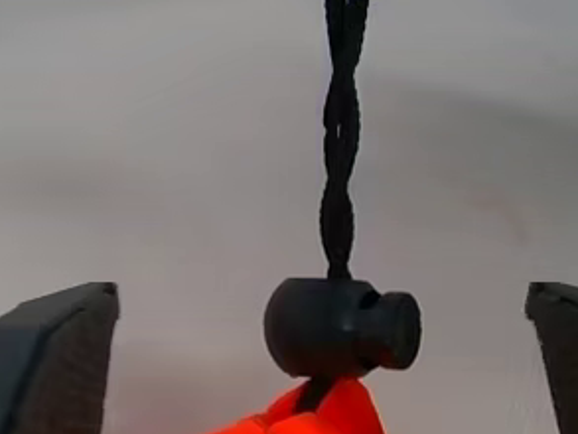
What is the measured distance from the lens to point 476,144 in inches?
8.87

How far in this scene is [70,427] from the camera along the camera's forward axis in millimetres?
80

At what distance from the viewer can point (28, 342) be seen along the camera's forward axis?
0.246 ft

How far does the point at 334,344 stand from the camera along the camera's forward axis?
0.10m

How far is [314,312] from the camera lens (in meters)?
0.10

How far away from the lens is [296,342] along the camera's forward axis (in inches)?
4.00

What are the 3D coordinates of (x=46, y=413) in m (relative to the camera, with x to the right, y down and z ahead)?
(-0.023, 0.019, 0.072)

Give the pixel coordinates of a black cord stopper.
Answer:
(340, 326)

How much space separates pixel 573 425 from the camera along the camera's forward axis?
96mm

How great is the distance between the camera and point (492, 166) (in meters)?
0.22
